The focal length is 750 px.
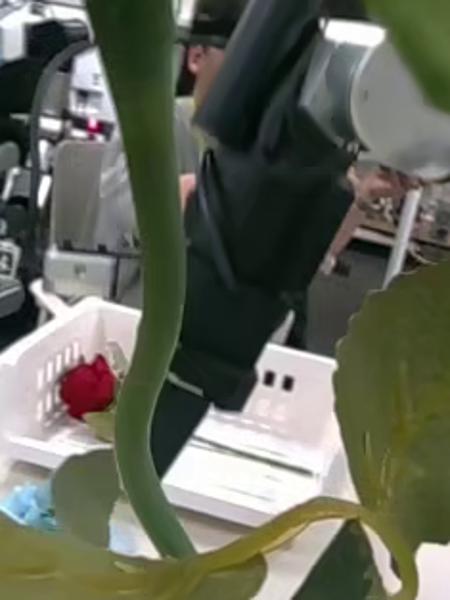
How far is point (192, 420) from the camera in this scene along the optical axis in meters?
0.419

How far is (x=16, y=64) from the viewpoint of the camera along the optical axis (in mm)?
2197

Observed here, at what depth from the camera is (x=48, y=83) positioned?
2149mm

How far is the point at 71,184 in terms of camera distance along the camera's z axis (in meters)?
1.606

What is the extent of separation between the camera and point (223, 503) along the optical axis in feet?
2.423

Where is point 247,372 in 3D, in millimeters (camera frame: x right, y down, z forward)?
(13, 40, 411)

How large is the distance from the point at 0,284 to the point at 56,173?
38.89 inches

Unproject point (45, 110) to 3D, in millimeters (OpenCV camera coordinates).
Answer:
(-543, -575, 2269)

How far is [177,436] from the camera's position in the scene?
0.422m

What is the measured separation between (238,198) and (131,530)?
1.428ft

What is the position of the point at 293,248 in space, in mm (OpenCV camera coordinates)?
(38, -28, 410)

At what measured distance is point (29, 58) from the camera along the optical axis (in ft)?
7.213

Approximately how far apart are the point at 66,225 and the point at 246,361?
1.281 metres

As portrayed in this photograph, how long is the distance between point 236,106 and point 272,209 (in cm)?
6.0

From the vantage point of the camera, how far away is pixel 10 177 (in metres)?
2.266

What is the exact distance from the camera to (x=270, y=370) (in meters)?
0.967
